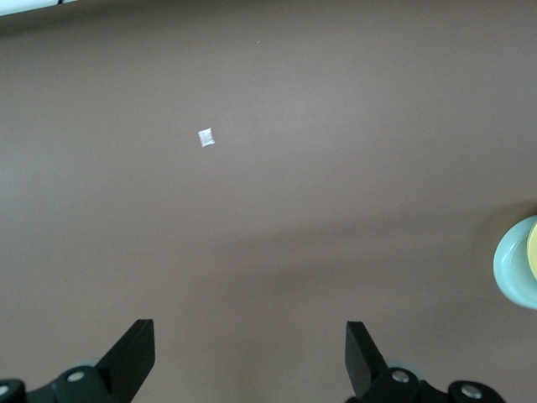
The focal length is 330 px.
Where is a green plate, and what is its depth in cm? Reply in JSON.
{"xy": [512, 269], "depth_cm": 58.8}
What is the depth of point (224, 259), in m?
0.64
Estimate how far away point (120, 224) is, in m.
0.65
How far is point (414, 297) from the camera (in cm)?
62.2
